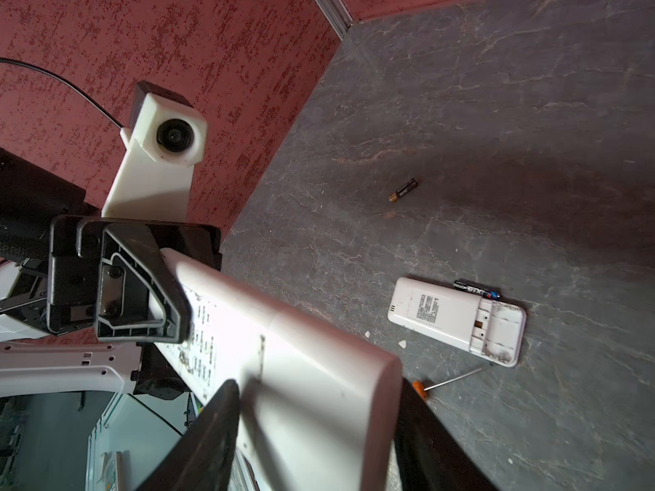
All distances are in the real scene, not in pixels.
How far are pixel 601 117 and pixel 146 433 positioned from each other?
36.01 inches

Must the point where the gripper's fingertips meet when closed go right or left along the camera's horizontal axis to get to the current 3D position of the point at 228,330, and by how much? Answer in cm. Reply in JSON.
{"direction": "left", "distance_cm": 3.0}

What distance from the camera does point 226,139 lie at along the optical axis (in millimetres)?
661

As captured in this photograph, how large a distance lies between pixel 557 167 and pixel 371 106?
12.47 inches

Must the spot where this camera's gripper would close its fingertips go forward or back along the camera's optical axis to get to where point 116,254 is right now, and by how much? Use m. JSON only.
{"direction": "forward", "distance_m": 0.048}

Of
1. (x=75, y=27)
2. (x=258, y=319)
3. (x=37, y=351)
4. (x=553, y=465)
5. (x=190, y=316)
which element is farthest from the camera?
(x=75, y=27)

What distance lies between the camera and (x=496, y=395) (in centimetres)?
27.1

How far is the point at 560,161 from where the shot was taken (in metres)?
0.302

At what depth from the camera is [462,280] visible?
321mm

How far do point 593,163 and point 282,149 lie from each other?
1.804 ft

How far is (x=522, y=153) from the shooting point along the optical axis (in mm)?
328

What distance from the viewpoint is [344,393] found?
0.068m

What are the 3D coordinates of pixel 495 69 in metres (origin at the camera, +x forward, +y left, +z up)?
(0.385, -0.227, 0.224)

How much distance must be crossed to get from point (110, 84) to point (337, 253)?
527 millimetres

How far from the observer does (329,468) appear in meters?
0.071

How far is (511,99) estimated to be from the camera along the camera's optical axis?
1.175 feet

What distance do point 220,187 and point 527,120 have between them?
629 millimetres

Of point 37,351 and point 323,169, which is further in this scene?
point 323,169

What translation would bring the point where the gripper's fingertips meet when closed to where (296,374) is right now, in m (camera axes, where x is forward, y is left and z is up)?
(-0.016, 0.002, 0.014)

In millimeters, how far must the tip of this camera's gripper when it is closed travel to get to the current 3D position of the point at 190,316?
64

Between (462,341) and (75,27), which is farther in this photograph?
(75,27)

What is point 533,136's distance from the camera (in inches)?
12.88

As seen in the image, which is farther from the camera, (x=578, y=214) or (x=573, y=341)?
(x=578, y=214)

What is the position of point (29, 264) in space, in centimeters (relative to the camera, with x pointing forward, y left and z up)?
(20.7, 24.0, -1.5)

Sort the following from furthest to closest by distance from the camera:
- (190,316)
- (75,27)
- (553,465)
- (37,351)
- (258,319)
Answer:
(75,27)
(37,351)
(553,465)
(190,316)
(258,319)

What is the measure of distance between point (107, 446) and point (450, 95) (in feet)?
3.504

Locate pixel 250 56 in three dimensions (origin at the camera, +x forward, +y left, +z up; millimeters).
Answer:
(620, 180, 411)
